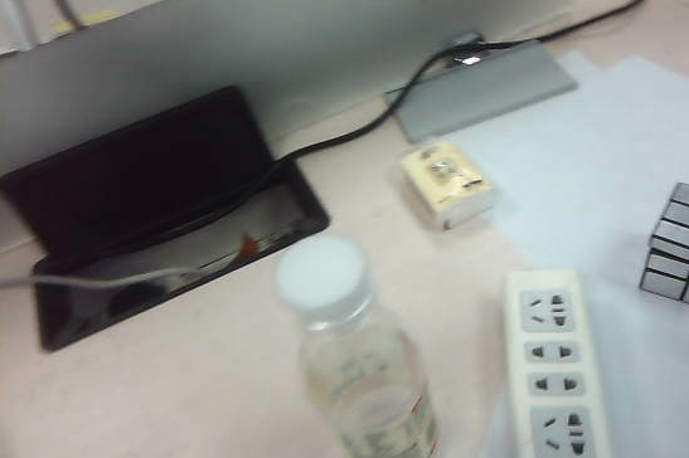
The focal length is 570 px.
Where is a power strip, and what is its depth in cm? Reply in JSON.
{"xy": [558, 404], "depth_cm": 35.0}
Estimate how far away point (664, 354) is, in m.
0.399
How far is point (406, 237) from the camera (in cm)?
49.8
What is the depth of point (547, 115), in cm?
56.9
